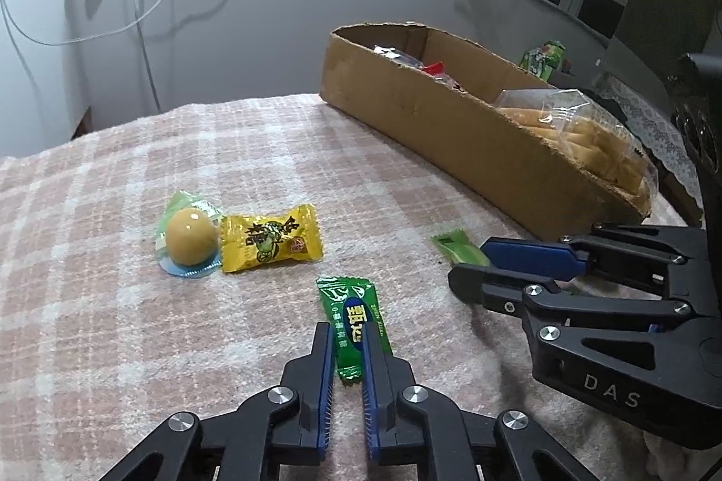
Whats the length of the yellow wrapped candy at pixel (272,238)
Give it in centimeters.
4.6 cm

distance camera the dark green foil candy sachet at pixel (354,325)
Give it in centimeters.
12.3 cm

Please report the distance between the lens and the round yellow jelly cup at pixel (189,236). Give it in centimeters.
13.0 cm

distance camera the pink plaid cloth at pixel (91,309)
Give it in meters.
0.111 m

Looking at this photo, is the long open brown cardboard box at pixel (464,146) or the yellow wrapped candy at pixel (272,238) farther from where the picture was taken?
the long open brown cardboard box

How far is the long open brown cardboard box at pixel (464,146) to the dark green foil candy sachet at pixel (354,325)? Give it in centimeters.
12.8 cm

